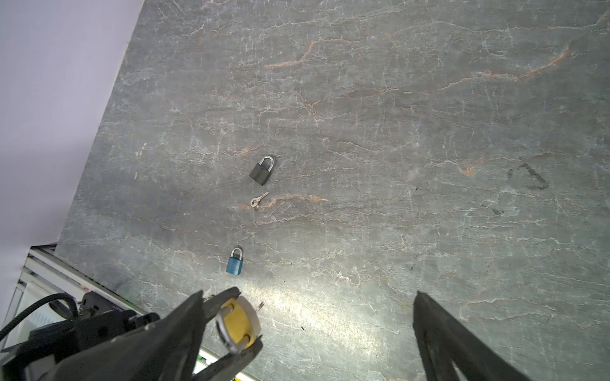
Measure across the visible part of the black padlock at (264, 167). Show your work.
True size ≈ 5.3 cm
Endpoints: (255, 181), (272, 157)
Apparent size = √((272 − 255)² + (181 − 157)²) = 29 px
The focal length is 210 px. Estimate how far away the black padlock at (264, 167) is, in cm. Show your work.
Distance from the camera = focal length × true size / apparent size = 210 × 5.3 / 29 = 38.4 cm
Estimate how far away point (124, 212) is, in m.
0.472
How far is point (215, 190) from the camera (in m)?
0.424
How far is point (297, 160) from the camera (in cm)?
39.2
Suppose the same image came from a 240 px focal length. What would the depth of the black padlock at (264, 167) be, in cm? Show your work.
Distance from the camera = focal length × true size / apparent size = 240 × 5.3 / 29 = 43.9 cm
